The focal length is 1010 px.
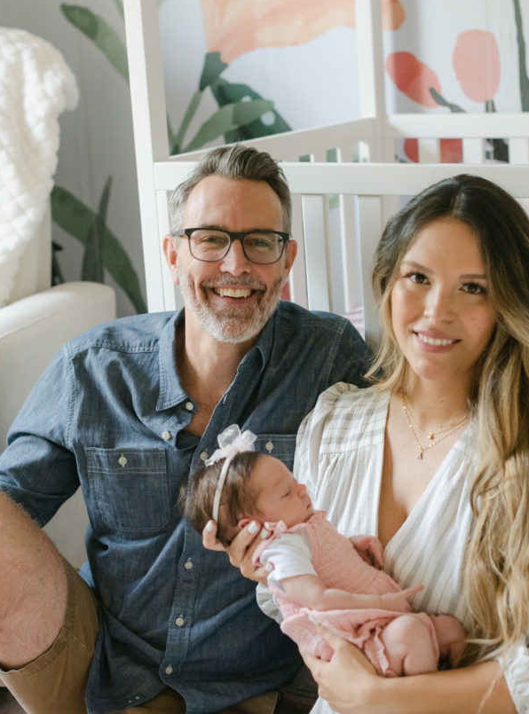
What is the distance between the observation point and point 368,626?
1250mm

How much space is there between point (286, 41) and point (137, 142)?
1033 mm

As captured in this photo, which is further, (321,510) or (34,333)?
(34,333)

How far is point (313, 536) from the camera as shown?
129 cm

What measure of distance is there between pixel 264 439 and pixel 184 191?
0.42m

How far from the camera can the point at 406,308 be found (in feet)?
4.56

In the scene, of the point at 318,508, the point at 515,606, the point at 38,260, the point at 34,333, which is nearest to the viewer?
the point at 515,606

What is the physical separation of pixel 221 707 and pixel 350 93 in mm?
1809

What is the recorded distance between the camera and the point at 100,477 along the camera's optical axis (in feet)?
5.30

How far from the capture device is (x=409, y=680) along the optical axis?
1.19 m

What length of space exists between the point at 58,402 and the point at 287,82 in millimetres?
1531

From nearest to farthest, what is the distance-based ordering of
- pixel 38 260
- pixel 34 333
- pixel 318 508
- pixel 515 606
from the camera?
pixel 515 606
pixel 318 508
pixel 34 333
pixel 38 260

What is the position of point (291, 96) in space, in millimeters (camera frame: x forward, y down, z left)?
(2875, -731, -76)

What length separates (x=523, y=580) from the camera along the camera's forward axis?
3.95ft

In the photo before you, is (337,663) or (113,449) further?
(113,449)

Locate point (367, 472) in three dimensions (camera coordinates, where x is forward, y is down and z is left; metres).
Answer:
(1.42, 0.16, -0.14)

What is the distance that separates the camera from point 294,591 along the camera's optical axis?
1247 mm

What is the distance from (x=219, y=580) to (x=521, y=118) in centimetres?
149

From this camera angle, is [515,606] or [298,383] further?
[298,383]

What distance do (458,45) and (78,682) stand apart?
1845 millimetres

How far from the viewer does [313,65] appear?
2830 mm

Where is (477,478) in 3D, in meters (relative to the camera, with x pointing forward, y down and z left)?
(1.29, 0.16, -0.27)

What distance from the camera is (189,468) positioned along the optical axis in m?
1.58
